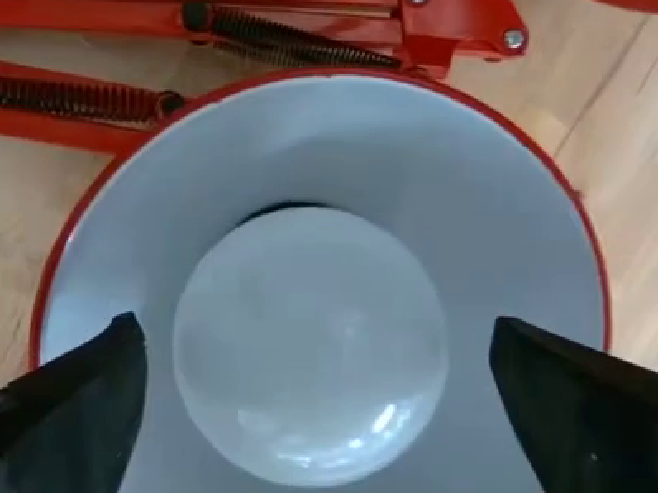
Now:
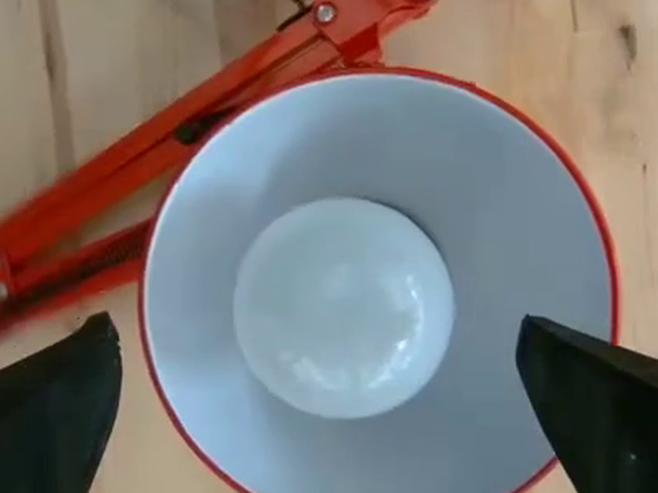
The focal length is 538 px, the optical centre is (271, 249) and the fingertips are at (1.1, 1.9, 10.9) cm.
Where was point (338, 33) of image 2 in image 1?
[415, 22]
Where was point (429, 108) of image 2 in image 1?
[490, 163]
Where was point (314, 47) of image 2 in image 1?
[384, 18]
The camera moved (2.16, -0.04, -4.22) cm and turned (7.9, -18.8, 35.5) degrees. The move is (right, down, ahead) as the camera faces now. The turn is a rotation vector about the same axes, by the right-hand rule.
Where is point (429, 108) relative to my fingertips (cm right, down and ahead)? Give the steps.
Match in image 1: (490, 163)
Lens distortion: small
Corrected for the turn = (490, 163) rotated by (-7.9, 18.8, -35.5) degrees = (621, 39)
Parallax in x = 621 − 429 = 192 px
Pixels from centre = 621 − 271 = 350 px
Depth = (focal length × move right − pixels from centre × move ahead) ÷ parallax = (538 × 2.16 − 350 × (-4.22)) ÷ 192 = (1162.08 − (-1477)) ÷ 192 = 2639.08 ÷ 192 = 13.7 cm
Right of the camera = (x − centre x) × depth ÷ focal length = (429 − 271) × 13.7 ÷ 538 = 4.0 cm
Down from the camera = (y − centre y) × depth ÷ focal length = (108 − 249) × 13.7 ÷ 538 = -3.6 cm
From the fingertips = (right, down, depth) − fingertips = (4.0, -3.6, 13.7) − (1.1, 1.9, 10.9) = (2.9, -5.5, 2.8) cm
Would the fingertips close on that exact spot? no
